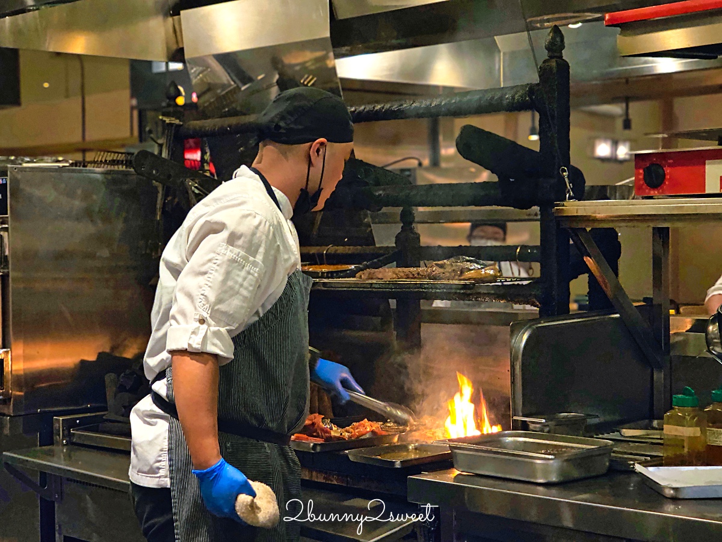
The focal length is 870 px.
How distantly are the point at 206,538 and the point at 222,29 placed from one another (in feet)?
7.12

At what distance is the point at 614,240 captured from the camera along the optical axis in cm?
264

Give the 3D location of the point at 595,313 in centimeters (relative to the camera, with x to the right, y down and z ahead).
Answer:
(68, 12, 250)

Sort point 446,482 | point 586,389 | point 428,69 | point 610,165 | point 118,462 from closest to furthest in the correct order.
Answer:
point 446,482 < point 586,389 < point 118,462 < point 428,69 < point 610,165

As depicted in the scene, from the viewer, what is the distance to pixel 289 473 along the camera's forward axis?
6.93ft

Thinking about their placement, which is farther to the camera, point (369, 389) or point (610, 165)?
point (610, 165)

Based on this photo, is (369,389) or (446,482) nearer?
(446,482)

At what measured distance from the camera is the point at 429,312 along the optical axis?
11.7 ft

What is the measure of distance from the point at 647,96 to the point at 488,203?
2.16 m

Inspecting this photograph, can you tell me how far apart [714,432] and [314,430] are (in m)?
1.20

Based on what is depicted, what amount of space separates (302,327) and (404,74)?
2017 millimetres

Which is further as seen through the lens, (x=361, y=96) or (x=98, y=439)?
(x=361, y=96)

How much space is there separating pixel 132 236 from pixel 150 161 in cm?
46

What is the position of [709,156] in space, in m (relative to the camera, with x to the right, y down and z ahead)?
(0.89, -0.29, 2.21)

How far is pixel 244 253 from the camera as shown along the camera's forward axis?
1845 millimetres

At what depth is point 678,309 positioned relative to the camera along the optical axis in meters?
3.16

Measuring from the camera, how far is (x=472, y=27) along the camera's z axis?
3035mm

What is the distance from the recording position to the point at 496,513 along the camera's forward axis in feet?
6.37

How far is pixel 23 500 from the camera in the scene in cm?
343

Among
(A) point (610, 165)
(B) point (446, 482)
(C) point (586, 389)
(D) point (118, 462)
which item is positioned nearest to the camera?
(B) point (446, 482)

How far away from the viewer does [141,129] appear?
586 cm

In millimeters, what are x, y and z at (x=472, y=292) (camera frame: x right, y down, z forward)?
(330, 65, 2572)

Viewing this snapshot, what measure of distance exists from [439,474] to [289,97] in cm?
99
